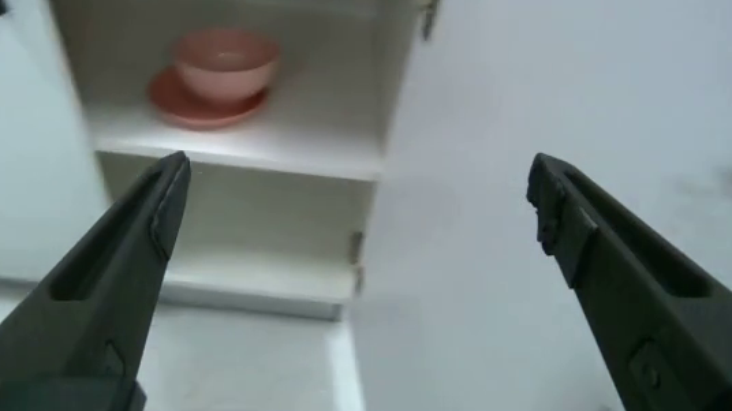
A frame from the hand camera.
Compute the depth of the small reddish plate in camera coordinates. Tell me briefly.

Approximately 57.7cm.

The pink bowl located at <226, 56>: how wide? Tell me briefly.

Just about 12.8cm.

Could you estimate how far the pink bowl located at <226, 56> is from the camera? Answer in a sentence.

I'd estimate 63.9cm.

